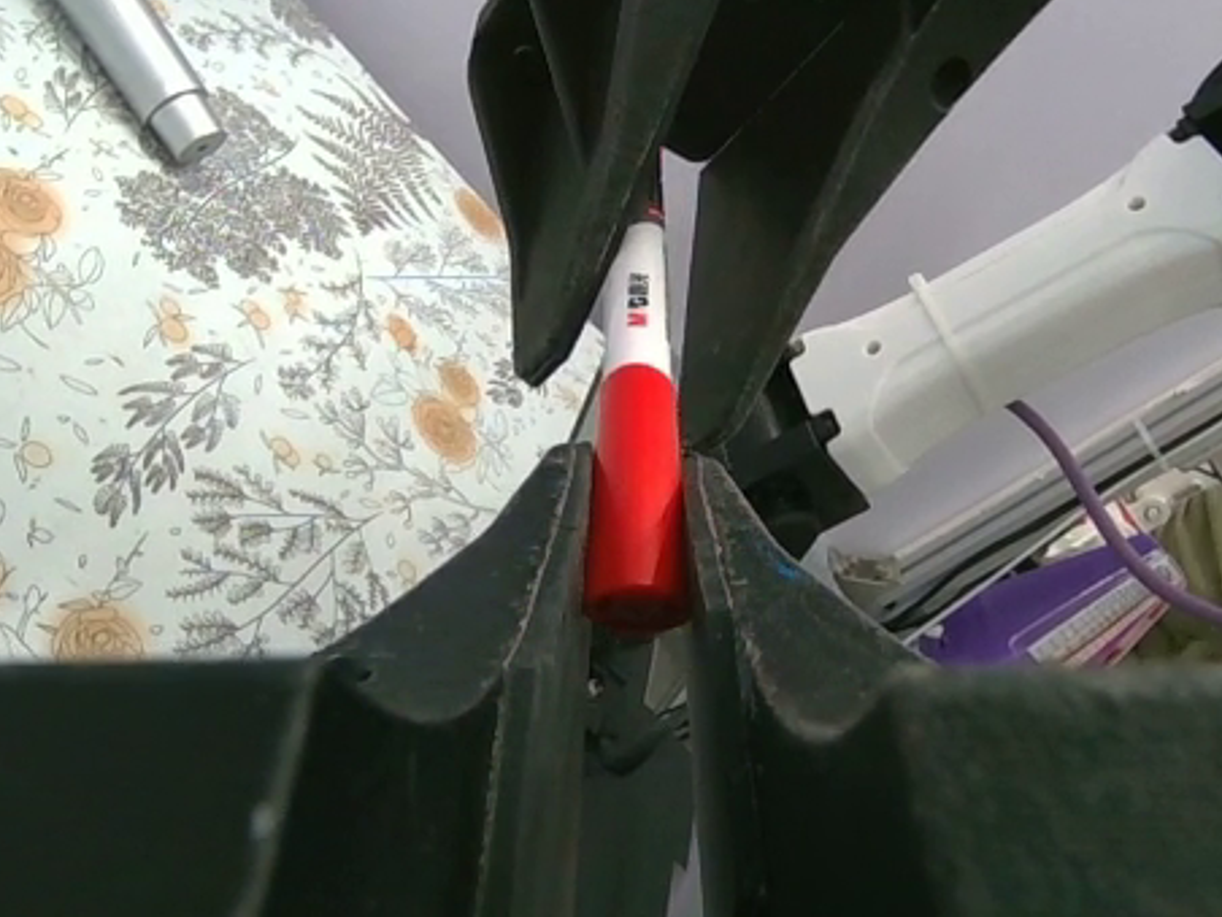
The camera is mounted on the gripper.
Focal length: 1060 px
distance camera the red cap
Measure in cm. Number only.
12.8
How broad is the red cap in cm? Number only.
1.1
